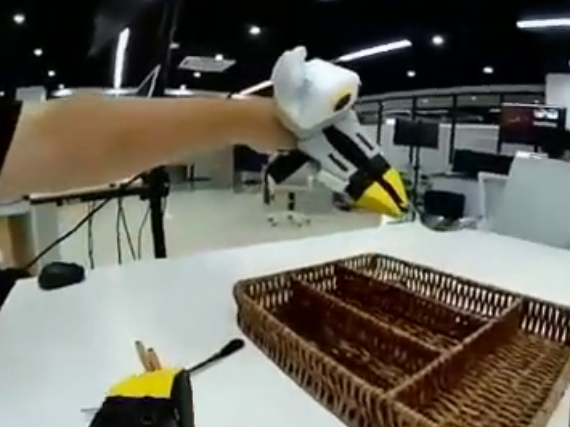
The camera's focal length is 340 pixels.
Calculate the distance from point 259,317 to point 305,73. Answer in centimeters. Just the number.
24.2
Would point 296,424 be more than 50 cm from the camera in this shot?
No.
Please report the distance between the lens and point 236,79. Answer in centimeters. Just the number.
560.4
From where this photo was taken, how far away is point 538,344 in centimeters? Just the number.
27.8
Estimate the camera's range to point 541,106. Answer in centimeters. Just the number.
217.9
Depth of point 276,389 from the viewer in centimeters? Just the number.
28.1
